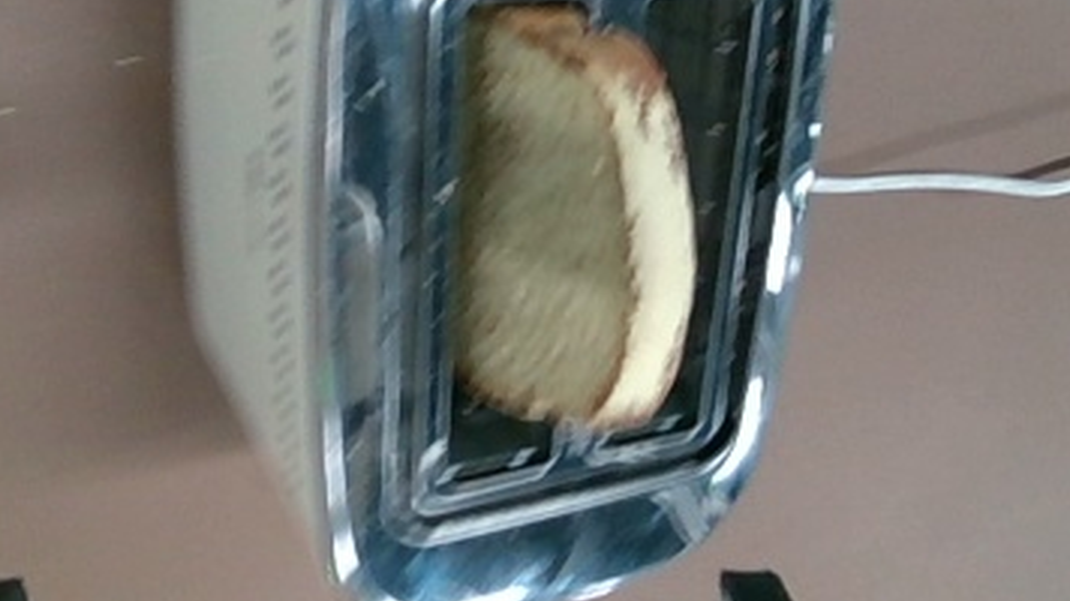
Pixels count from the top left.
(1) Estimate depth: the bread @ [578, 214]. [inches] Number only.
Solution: 11
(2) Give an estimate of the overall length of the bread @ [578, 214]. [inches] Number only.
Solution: 4
